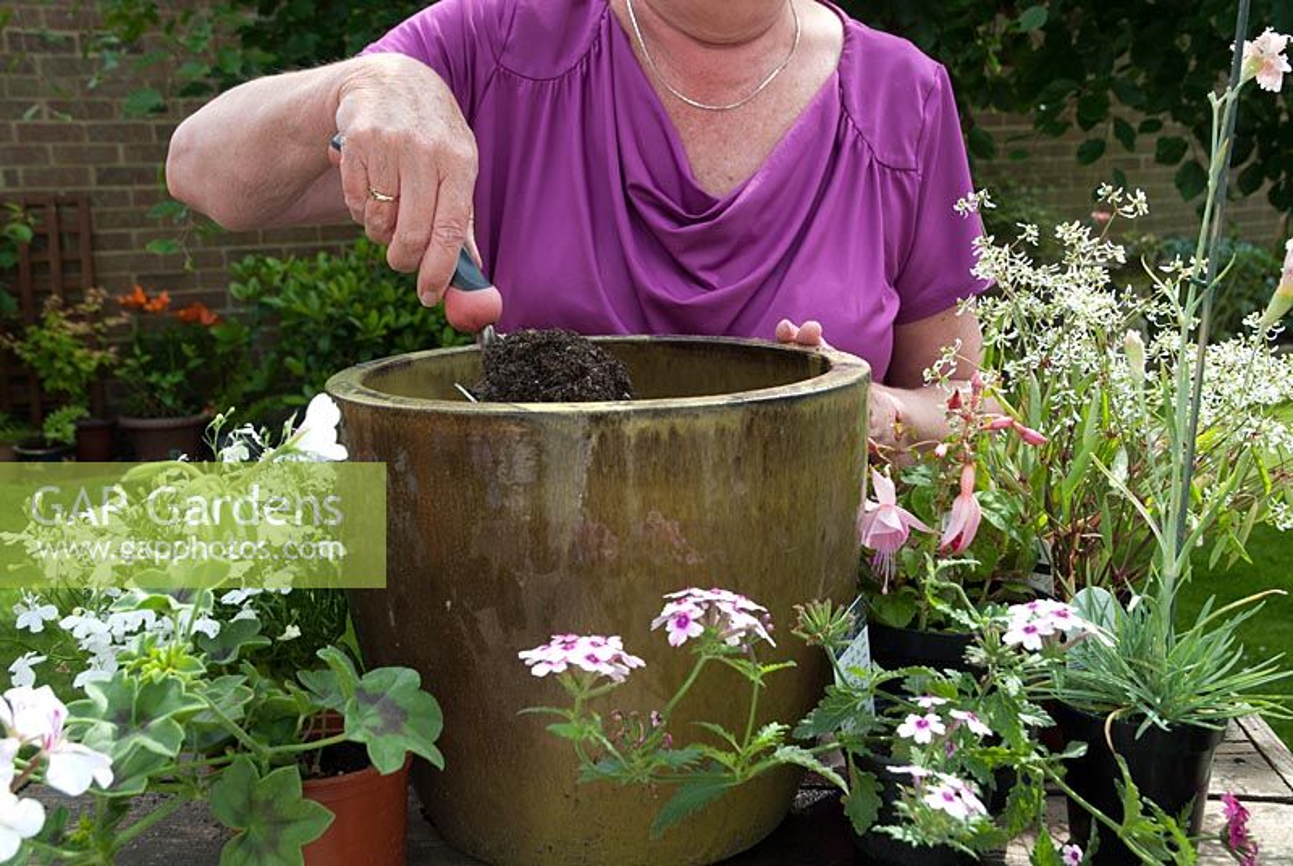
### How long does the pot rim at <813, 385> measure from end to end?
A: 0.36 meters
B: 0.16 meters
A

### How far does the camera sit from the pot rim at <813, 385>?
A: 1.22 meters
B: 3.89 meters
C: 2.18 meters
A

